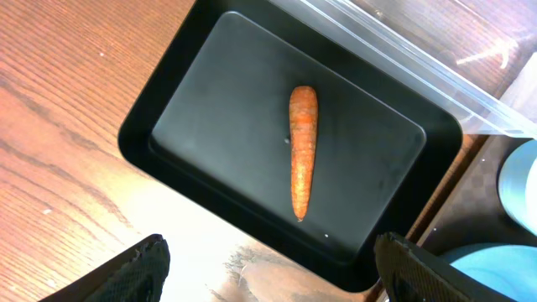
Question for the scene: gripper goes 100 millimeters ahead in its facing direction — is the carrot still beyond it? (Y/N)
Answer: Y.
How big is the sideways gap from the hand to the carrot, and which way? I need it in mm. No need to be exact.
Answer: 31 millimeters to the right.
Is the black tray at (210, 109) left or right of the gripper, and by how much? I need it in mm. No need to be exact.
Answer: 61 millimeters to the left.
